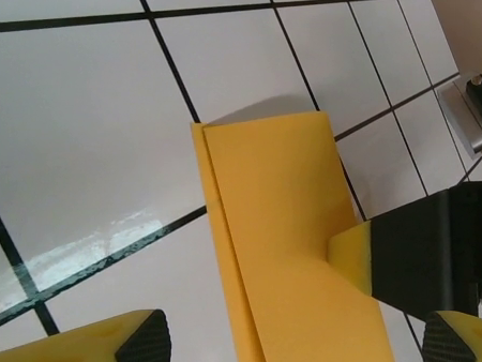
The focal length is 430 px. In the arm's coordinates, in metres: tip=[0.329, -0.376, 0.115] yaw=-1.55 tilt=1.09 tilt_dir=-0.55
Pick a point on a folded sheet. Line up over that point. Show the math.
Folded sheet: at (282, 238)
Spot straight below the gripper: (102, 335)
Gap right in the image ≈ 0.086 m
Gap up in the image ≈ 0.051 m
Image right, in the arm's axes = (cos(yaw), sin(yaw)) = (cos(-1.55), sin(-1.55)) = (0.021, -1.000)
Image up, in the arm's axes = (-sin(yaw), cos(yaw)) = (1.000, 0.021)
Move = gap right × image right + gap up × image up = 0.086 × (0.021, -1.000) + 0.051 × (1.000, 0.021) = (0.053, -0.085) m
New position = tip + move = (0.329, -0.376) + (0.053, -0.085) = (0.382, -0.461) m
Distance to move = √(0.053² + (-0.085)²) = 0.100 m
Already lined up (within 0.02 m)? 0.100 ≥ 0.02, so no
